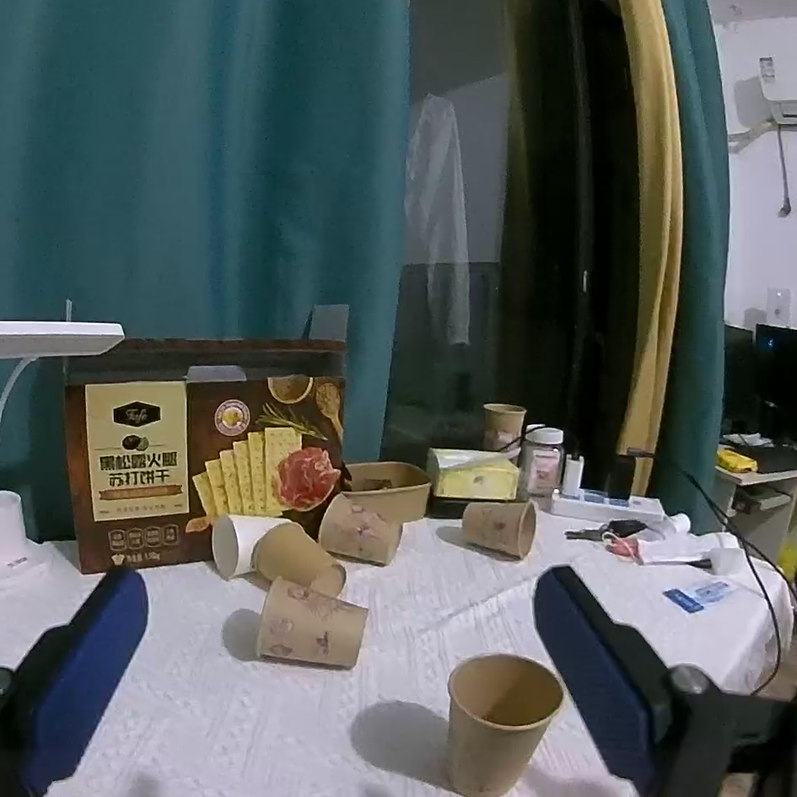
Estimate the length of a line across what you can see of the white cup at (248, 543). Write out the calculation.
Real size ~ 6.2 cm
Edges: (247, 573), (250, 516)
Apparent size = sqrt((250 - 247)**2 + (573 - 516)**2) = 57 px
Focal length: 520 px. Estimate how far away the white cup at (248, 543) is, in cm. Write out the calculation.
Distance from the camera = focal length * real size / apparent size = 520 * 6.2 / 57 = 56.6 cm
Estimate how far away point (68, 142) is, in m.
0.482
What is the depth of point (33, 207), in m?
0.487
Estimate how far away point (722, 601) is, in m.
0.469
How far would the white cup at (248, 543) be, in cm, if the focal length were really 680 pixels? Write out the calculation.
Distance from the camera = focal length * real size / apparent size = 680 * 6.2 / 57 = 74.0 cm
